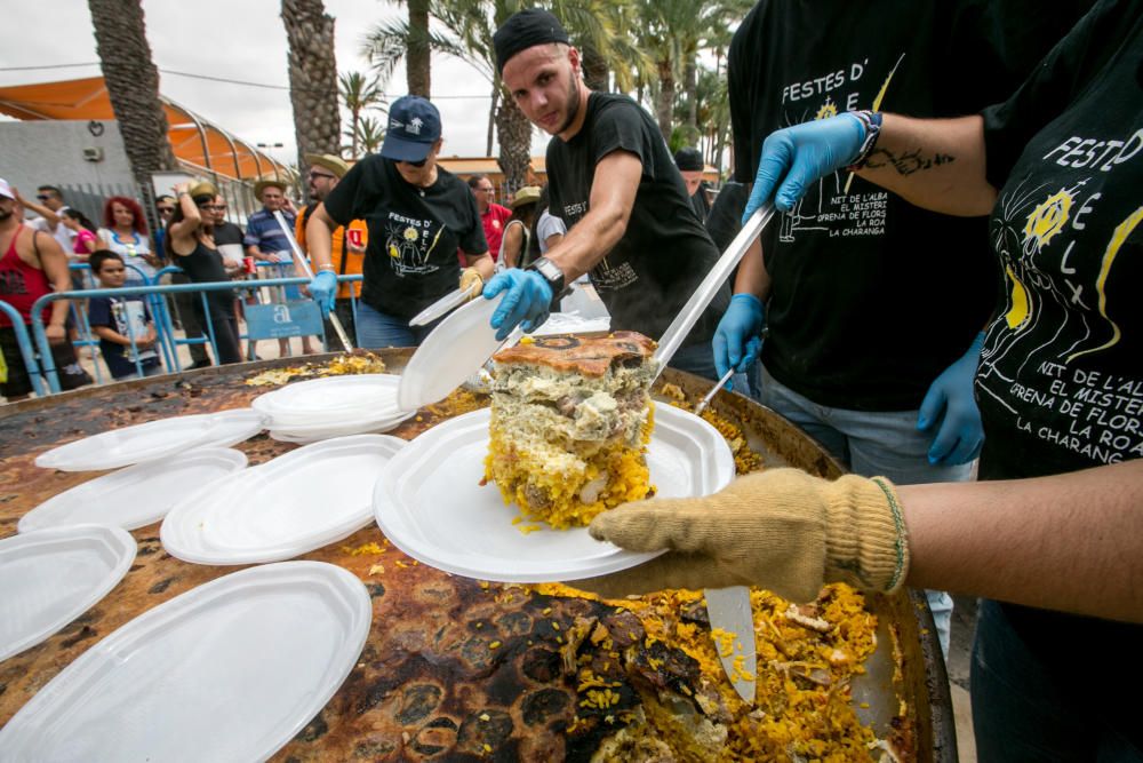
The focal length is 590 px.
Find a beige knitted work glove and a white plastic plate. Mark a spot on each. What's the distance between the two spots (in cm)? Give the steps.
Beige knitted work glove: pixel (761, 538), depth ≈ 34.2 cm
White plastic plate: pixel (482, 521), depth ≈ 49.0 cm
Difference in the image plane ≈ 18.6 cm
Depth difference = 49.0 − 34.2 = 14.8 cm
Total distance = √(difference in the image plane² + depth difference²) = √(18.6² + 14.8²) = 23.8 cm
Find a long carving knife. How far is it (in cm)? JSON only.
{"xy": [734, 636], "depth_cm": 47.6}
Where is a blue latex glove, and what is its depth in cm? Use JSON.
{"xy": [954, 411], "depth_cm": 57.0}
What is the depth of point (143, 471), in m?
0.676
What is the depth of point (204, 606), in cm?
45.8
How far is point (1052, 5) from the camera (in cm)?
50.5
